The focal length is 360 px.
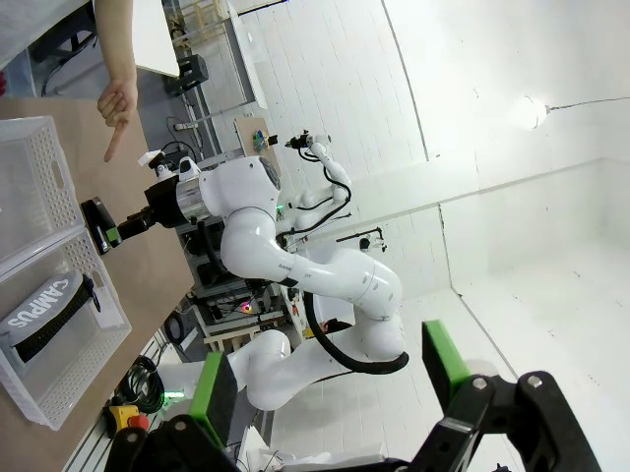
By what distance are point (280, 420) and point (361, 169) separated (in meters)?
3.02

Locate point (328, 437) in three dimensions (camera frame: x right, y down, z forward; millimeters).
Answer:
(111, 1839, 3018)

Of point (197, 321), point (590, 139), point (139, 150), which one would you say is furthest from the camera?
point (590, 139)

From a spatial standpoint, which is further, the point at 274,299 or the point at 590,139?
the point at 590,139

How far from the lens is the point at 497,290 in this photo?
431.6 cm

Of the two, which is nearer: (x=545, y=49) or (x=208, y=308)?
(x=208, y=308)

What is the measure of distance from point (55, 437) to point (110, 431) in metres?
0.30

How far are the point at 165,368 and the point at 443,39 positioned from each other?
4.37m

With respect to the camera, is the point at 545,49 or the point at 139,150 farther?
the point at 545,49

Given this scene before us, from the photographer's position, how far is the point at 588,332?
9.514 feet

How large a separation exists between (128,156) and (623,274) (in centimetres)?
508.8

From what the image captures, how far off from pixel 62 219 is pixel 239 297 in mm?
2391

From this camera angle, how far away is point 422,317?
446.6cm

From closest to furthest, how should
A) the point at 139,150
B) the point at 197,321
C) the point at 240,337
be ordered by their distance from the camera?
the point at 139,150, the point at 197,321, the point at 240,337

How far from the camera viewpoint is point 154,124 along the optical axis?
271.2 centimetres

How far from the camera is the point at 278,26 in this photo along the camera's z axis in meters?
3.66

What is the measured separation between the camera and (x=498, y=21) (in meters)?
3.50

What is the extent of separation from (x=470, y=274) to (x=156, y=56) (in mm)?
4683

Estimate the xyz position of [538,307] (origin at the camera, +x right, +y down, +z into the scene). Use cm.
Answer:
(265.5, 78.6, 365.0)

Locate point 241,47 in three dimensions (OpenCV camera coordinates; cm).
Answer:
(-64.8, -168.2, 274.5)

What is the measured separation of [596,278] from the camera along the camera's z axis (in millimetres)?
3560

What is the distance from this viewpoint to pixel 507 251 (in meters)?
4.57

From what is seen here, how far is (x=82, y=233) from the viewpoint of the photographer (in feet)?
1.76
